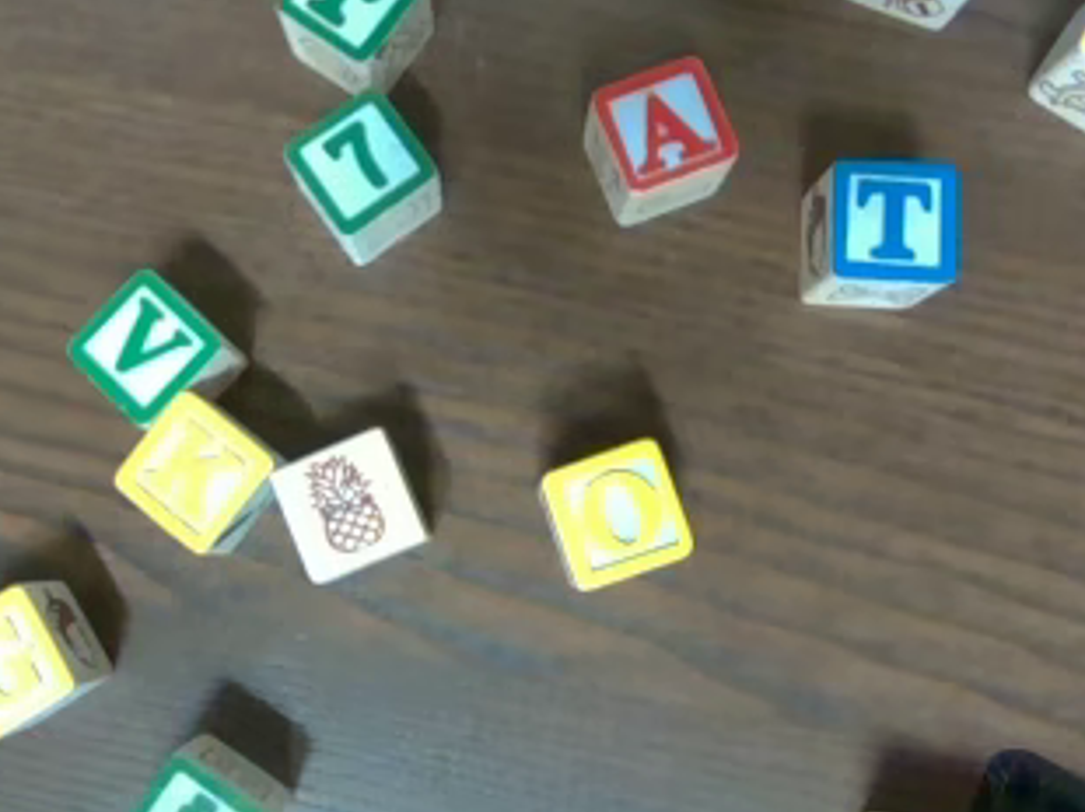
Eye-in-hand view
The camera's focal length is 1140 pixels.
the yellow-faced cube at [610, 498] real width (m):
0.031
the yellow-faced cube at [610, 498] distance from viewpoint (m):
0.275
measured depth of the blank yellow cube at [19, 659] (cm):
28.0
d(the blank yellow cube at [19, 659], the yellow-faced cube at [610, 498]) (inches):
5.9
